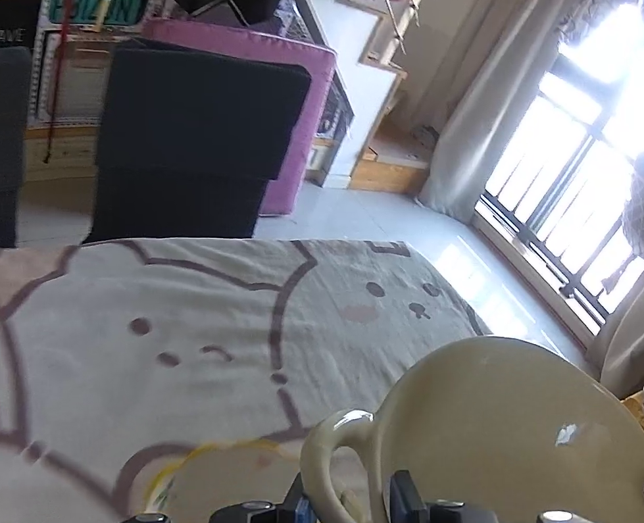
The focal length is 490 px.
Who is nearer to the camera, pixel (575, 118) or pixel (613, 493)? Pixel (613, 493).
between pixel (259, 297) and pixel (234, 12) which is further from camera Pixel (234, 12) is the farther one.
Does the gap between the lens and pixel (368, 50) exceed 3.2 ft? Answer yes or no. Yes.
pixel (633, 370) further than 8 ft from cam
Answer yes or no. No.
Report the point-to-point distance between pixel (472, 2) and pixel (613, 493). [feet] They're about 10.1 ft apart.
Camera distance of pixel (472, 2)? [feet] About 8.6 ft from the camera.
Measure the straight-line distance from pixel (259, 297) to pixel (633, 370). [feet] The distance is about 6.7 ft.
how far away is pixel (234, 12) from pixel (368, 50)
[feet] About 2.3 ft apart.
